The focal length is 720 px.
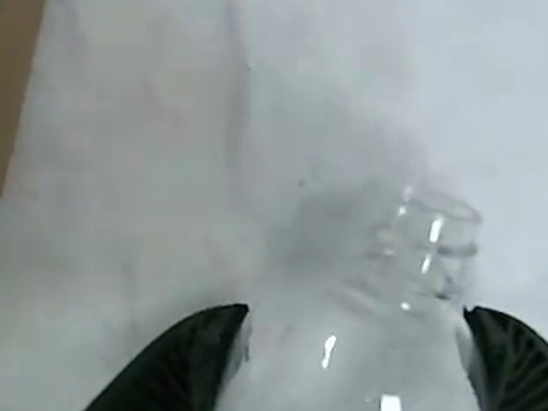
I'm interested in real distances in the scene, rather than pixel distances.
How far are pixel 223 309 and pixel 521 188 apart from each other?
0.194ft

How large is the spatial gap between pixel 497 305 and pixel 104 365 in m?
0.078

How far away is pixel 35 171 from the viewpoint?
0.139m

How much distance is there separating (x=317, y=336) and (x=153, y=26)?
0.211ft

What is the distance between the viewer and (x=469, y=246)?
131 mm

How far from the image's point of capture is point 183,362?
0.117 metres

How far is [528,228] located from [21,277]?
0.096 m

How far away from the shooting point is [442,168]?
0.424ft

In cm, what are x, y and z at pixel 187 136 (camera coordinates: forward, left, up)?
(13.5, 1.6, 1.3)

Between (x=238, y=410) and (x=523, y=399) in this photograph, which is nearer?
(x=523, y=399)

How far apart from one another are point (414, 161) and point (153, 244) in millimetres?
52

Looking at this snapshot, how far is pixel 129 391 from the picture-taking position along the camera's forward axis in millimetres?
108

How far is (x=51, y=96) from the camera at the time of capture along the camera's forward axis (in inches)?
5.33

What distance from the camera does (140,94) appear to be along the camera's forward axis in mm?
134

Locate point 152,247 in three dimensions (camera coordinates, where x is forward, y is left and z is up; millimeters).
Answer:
(140, 23, -8)

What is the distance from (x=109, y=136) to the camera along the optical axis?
0.448ft

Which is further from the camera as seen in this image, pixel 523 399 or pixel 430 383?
pixel 430 383

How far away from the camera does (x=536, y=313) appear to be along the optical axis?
0.434ft

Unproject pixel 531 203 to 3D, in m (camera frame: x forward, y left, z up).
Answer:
(0.128, -0.047, 0.001)

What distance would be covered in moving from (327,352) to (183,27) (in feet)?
0.216
